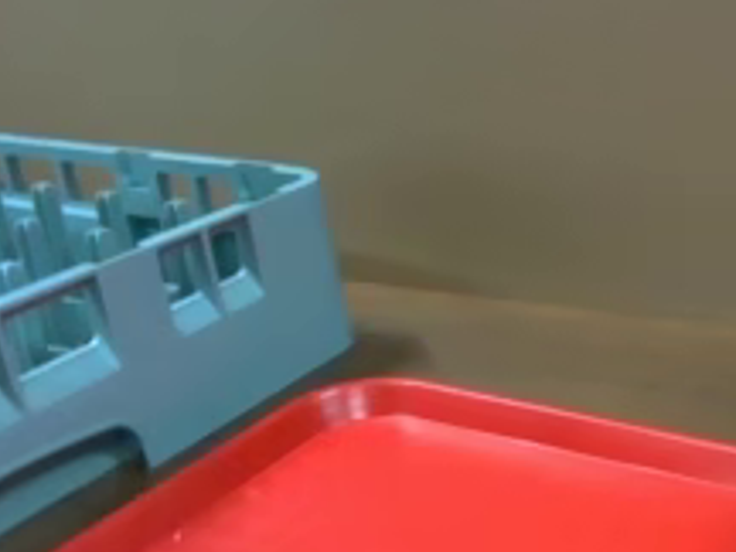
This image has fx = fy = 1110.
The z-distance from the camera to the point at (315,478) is 20.4 inches.
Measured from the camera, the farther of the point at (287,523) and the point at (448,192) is the point at (448,192).
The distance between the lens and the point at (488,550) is 17.4 inches.
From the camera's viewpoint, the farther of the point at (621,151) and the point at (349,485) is the point at (621,151).
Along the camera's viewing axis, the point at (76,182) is 30.2 inches out.
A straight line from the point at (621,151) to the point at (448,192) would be 4.8 inches long.
